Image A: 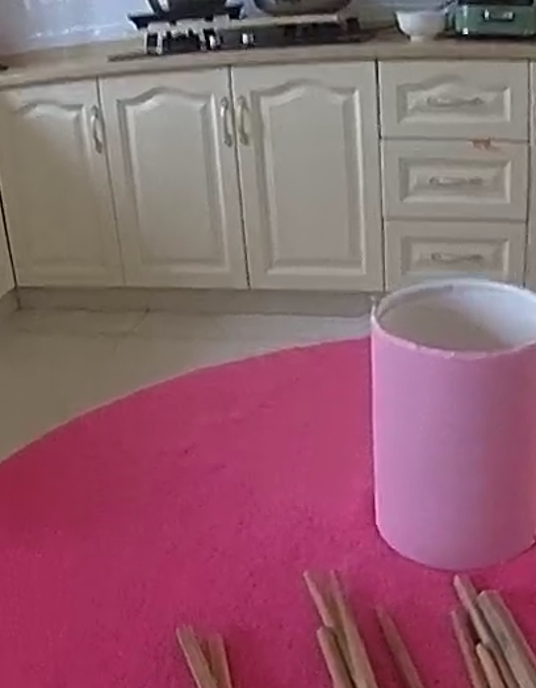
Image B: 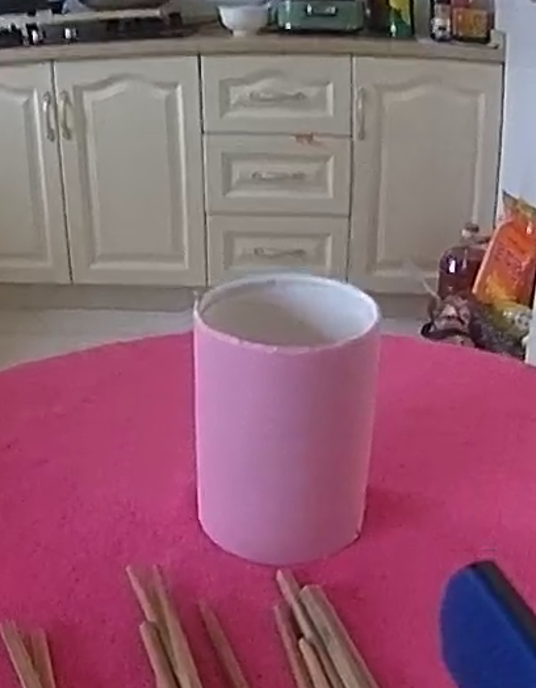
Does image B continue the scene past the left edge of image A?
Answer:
no
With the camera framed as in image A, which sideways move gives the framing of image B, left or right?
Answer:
right
